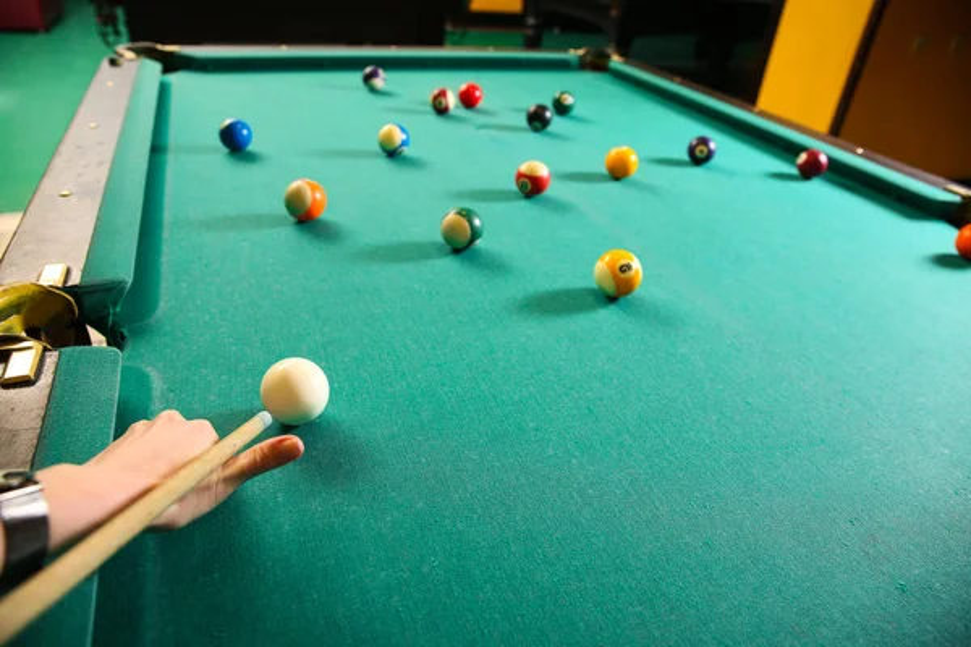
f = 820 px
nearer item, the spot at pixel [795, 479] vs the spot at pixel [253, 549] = The spot at pixel [253, 549].
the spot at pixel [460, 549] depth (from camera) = 57.7 cm.
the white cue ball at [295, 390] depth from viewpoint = 66.2 cm.
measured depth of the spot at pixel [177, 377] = 71.7 cm.
